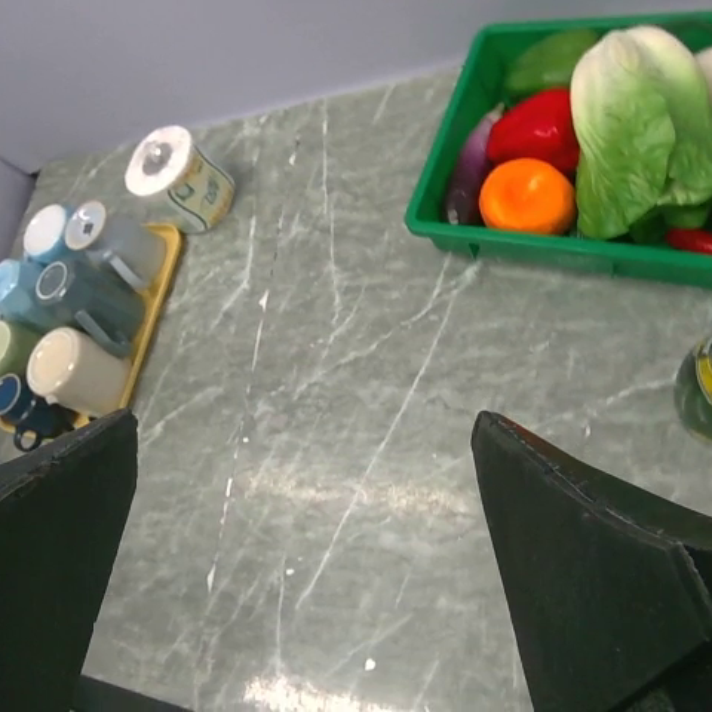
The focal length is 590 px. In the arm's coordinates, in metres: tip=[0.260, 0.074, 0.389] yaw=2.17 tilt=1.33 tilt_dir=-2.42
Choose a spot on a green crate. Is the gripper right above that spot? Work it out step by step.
Green crate: pixel (554, 251)
Going straight down, the gripper lands at: (528, 554)
Gap right in the picture: about 0.059 m
Gap up in the picture: about 0.233 m
Picture right, in the arm's axes = (cos(yaw), sin(yaw)) = (cos(2.17), sin(2.17)) = (-0.564, 0.826)
Picture up, in the arm's axes = (-sin(yaw), cos(yaw)) = (-0.826, -0.564)
Move = gap right * picture right + gap up * picture up = 0.059 * (-0.564, 0.826) + 0.233 * (-0.826, -0.564) = (-0.226, -0.083) m
Goal = tip + move = (0.260, 0.074) + (-0.226, -0.083) = (0.034, -0.009) m
Length of the move = sqrt((-0.226)^2 + (-0.083)^2) = 0.241 m
Lined up (within 0.02 m)? 0.241 >= 0.02, so no
